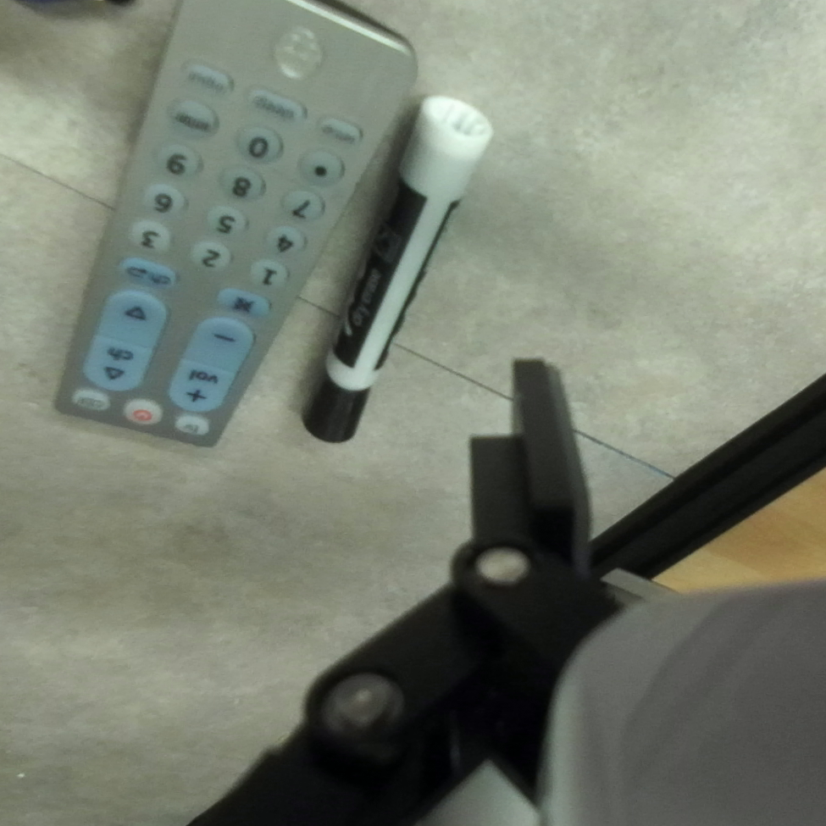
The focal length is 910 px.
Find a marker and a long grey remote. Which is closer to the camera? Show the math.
Marker: pixel (452, 131), depth ≈ 21.6 cm
Long grey remote: pixel (283, 77), depth ≈ 18.9 cm
Comparison: 18.9 < 21.6
Closer: long grey remote
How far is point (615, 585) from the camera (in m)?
0.360
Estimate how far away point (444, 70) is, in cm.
22.2
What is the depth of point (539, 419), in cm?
12.7
